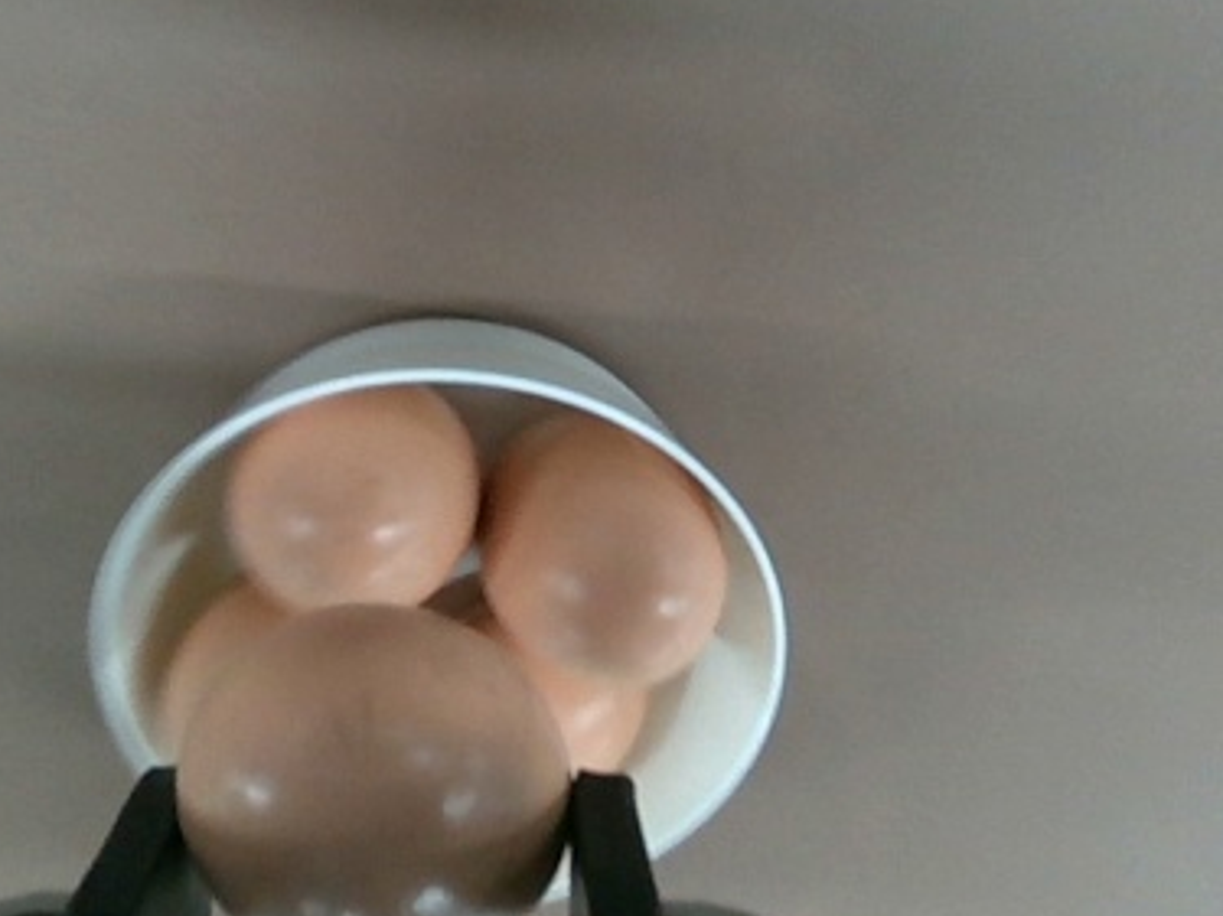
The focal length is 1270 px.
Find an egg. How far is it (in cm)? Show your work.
Pixel: (350, 500)
Edge pixels: (225, 504), (479, 489)
Apparent size = sqrt((479 - 225)**2 + (504 - 489)**2) = 254 px
Real size ~ 4.2 cm
Depth = focal length * real size / apparent size = 1270 * 4.2 / 254 = 21.0 cm
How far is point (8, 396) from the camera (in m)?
0.246
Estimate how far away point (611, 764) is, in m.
0.240
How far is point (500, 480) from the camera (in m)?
0.221
